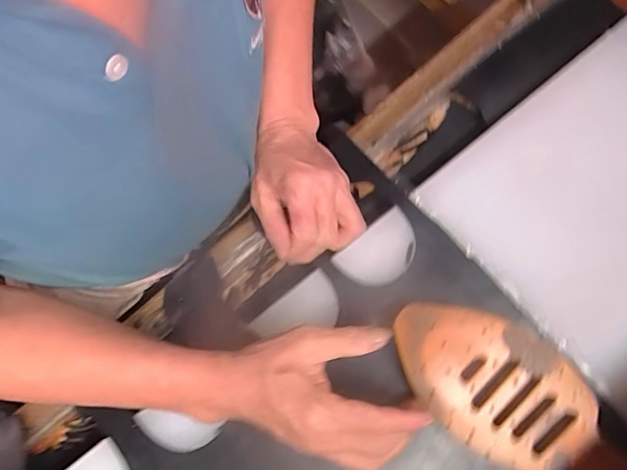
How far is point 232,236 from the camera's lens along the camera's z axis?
0.448 meters

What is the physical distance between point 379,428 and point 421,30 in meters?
1.123

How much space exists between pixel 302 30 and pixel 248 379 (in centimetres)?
32.0

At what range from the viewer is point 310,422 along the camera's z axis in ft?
1.033

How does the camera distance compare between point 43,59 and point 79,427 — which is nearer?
point 43,59

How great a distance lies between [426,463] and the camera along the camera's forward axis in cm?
36.8

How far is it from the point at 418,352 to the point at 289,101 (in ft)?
0.823

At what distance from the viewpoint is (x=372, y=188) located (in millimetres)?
454

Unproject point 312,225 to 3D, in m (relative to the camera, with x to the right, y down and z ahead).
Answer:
(-0.001, -0.008, 0.391)

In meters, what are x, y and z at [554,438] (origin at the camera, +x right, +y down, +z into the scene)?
(0.182, 0.154, 0.347)

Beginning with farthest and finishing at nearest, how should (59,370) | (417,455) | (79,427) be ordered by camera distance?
(79,427) > (417,455) > (59,370)

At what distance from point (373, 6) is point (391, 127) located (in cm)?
73.3

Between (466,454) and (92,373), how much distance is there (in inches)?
11.64

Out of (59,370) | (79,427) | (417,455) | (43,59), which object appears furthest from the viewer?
(79,427)

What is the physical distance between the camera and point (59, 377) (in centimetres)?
33.1

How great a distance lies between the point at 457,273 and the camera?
0.401 metres

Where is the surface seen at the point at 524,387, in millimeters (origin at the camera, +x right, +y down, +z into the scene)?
(164, 118, 357)

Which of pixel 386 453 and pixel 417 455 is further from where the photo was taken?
pixel 417 455

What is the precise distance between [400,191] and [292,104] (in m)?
0.129

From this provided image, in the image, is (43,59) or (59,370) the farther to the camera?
(59,370)

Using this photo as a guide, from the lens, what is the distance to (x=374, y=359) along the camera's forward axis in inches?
15.60

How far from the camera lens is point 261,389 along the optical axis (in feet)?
1.078

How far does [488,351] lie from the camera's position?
364 millimetres
